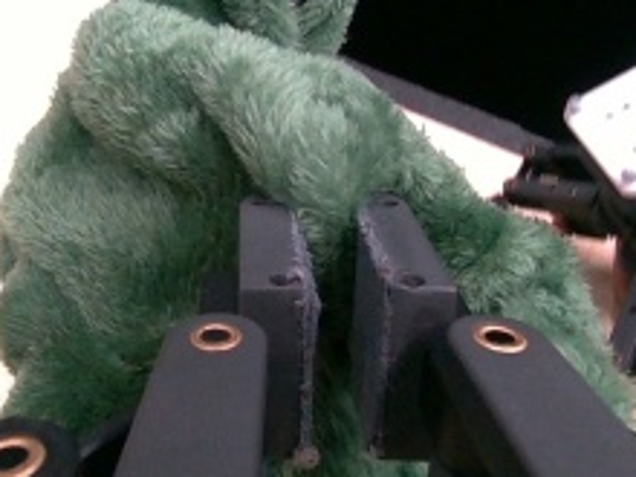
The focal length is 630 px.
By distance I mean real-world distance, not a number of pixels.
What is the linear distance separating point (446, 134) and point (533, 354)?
407 millimetres

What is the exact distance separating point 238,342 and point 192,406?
11mm

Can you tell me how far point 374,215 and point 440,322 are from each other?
0.069 ft

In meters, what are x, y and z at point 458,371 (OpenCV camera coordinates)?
(0.015, 0.014, 0.071)

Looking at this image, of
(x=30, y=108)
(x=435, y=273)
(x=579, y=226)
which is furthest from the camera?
(x=30, y=108)

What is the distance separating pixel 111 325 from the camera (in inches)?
4.16

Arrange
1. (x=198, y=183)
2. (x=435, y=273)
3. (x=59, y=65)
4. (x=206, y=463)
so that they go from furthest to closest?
(x=59, y=65) → (x=198, y=183) → (x=435, y=273) → (x=206, y=463)

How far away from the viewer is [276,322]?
3.12 inches

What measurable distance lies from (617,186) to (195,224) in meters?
0.22

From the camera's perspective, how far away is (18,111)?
391 millimetres

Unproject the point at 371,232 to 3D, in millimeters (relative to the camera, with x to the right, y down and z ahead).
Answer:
(7, -1, 90)

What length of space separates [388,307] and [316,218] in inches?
0.86

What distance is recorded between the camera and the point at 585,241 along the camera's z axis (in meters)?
0.40

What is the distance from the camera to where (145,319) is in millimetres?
106

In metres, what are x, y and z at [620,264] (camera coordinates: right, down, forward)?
(0.149, 0.012, 0.325)

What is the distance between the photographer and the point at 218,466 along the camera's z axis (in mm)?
54

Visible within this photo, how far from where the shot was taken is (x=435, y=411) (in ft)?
0.26

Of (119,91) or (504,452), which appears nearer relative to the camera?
(504,452)

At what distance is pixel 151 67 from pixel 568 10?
0.97 meters

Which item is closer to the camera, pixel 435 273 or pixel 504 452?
pixel 504 452

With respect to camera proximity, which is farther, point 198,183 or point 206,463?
point 198,183

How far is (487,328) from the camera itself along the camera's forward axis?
0.08 meters

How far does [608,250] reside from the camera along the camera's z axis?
0.40 m
